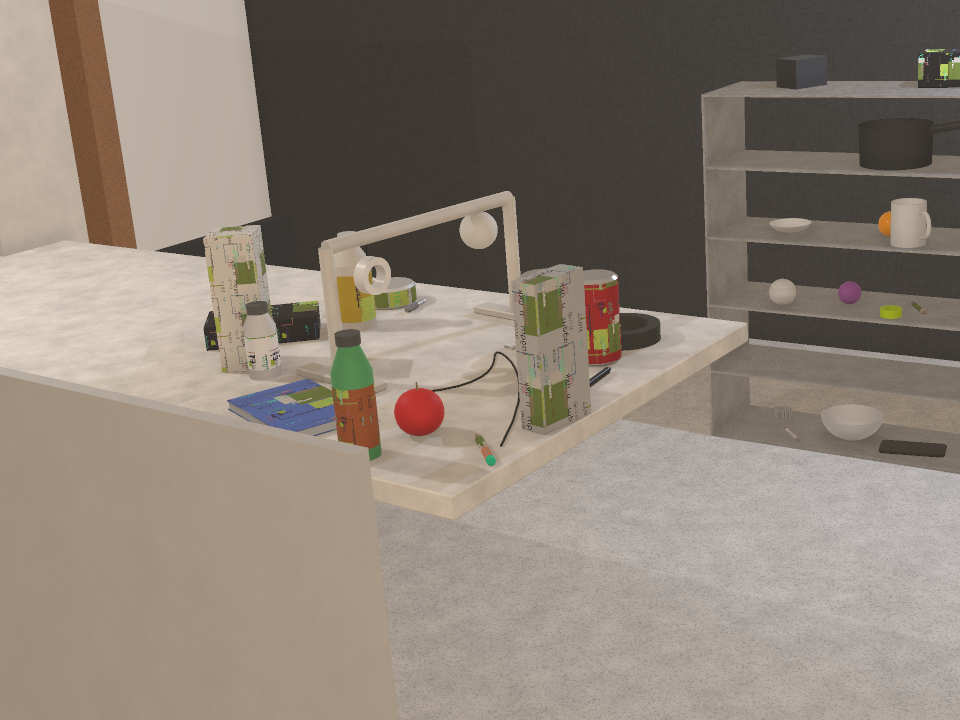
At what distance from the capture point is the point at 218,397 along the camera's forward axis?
187.0 cm

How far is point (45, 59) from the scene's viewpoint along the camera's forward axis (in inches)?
113.51

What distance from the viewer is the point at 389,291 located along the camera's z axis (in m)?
2.216

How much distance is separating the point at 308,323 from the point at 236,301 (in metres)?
0.172

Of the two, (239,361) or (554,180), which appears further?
(554,180)

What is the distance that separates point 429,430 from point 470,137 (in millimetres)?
3244

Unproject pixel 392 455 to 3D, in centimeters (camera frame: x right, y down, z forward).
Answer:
(-10.3, 11.3, 161.4)

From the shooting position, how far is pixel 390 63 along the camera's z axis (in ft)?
16.002

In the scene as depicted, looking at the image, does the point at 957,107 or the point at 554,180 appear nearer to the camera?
the point at 957,107

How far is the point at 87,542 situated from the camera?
167.6 centimetres

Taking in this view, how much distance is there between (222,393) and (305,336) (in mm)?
241

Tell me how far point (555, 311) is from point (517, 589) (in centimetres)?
137.3

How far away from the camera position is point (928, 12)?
3782 mm

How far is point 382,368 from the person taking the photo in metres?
1.935

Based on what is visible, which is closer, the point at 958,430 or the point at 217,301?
the point at 217,301

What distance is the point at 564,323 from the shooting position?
1.632 meters

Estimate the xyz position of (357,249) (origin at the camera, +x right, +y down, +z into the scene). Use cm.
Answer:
(-18.8, -17.0, 210.2)
